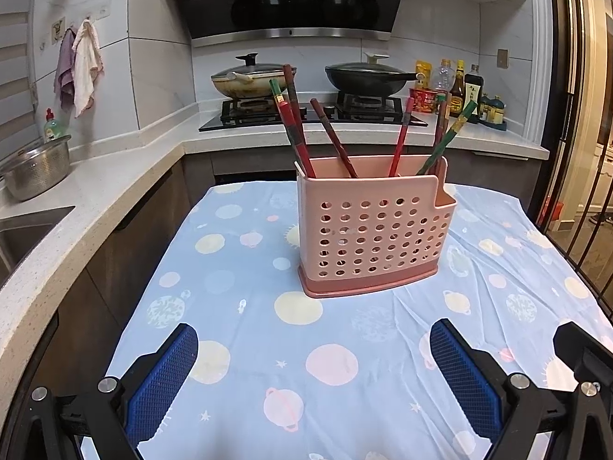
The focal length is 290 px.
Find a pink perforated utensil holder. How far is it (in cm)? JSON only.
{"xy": [374, 232], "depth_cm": 29.2}
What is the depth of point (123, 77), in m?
0.608
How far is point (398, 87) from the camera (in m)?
0.917
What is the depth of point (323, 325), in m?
0.294
